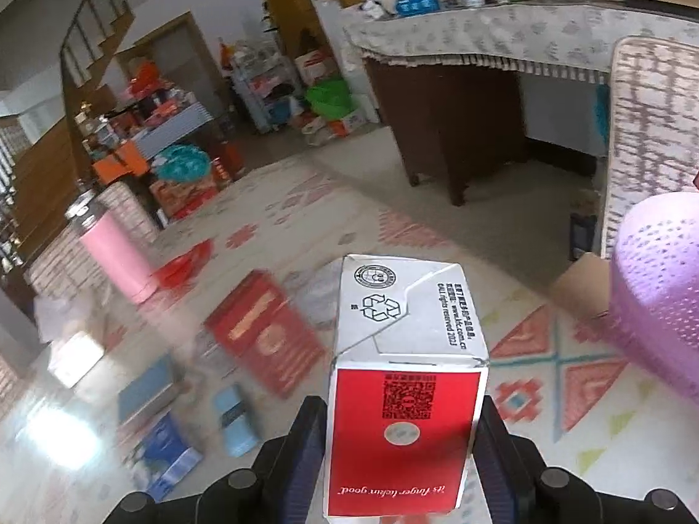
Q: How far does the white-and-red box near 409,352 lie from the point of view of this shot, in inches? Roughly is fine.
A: About 4in.
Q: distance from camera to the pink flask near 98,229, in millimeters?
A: About 380mm.
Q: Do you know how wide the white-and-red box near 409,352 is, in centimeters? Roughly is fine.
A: About 4cm.
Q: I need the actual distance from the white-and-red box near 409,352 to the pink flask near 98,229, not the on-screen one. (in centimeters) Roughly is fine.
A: About 51cm.
